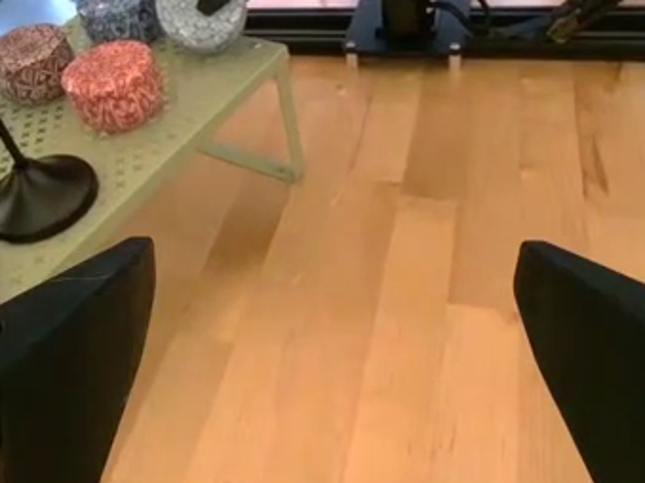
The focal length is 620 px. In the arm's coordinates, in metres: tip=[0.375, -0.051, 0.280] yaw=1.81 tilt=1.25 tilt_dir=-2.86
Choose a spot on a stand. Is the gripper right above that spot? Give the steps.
Stand: at (42, 198)
Spot straight below the gripper: below the picture
Offset right in the picture ≈ -0.163 m
Offset up in the picture ≈ 0.188 m
Picture right, in the arm's axes = (cos(yaw), sin(yaw)) = (cos(1.81), sin(1.81)) = (-0.237, 0.972)
Picture up, in the arm's axes = (-sin(yaw), cos(yaw)) = (-0.972, -0.237)
Move = offset right × picture right + offset up × picture up = -0.163 × (-0.237, 0.972) + 0.188 × (-0.972, -0.237) = (-0.144, -0.203) m
New position = tip + move = (0.375, -0.051) + (-0.144, -0.203) = (0.231, -0.254) m
Distance to move = √((-0.144)² + (-0.203)²) = 0.249 m
Lined up (within 0.02 m)? 0.249 ≥ 0.02, so no
